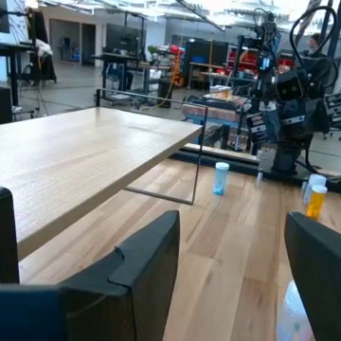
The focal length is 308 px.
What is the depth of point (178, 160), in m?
0.801
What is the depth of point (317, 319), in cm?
8.3
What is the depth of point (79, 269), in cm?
35.8
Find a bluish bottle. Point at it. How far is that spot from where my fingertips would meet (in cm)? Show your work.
Where the fingertips would meet: pixel (238, 226), depth ≈ 11.0 cm
Bluish bottle: pixel (220, 177), depth ≈ 61.6 cm
Forward = object depth − fingertip depth = 61.6 − 11.0 = 50.6 cm
Right of the fingertips ≈ 1.0 cm
Down from the fingertips ≈ -1.0 cm
Distance = √(forward² + right² + down²) = √(50.6² + 1.0² + (-1.0)²) = 50.6 cm
